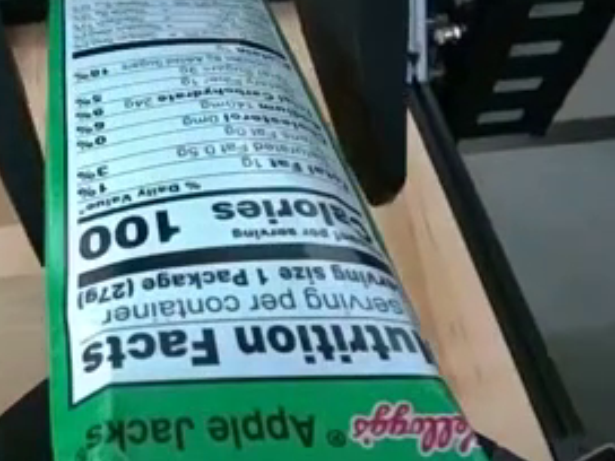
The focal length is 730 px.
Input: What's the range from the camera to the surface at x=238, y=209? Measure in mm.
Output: Its depth is about 74 millimeters.
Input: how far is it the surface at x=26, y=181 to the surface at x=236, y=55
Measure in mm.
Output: roughly 41 millimeters
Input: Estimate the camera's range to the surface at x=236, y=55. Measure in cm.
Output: Looks like 10.3 centimeters.
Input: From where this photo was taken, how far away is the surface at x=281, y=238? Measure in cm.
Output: 7.2 centimeters from the camera.
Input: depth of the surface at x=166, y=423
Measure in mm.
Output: The camera is 56 millimeters from the surface at x=166, y=423.
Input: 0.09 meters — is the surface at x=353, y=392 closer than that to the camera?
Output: yep
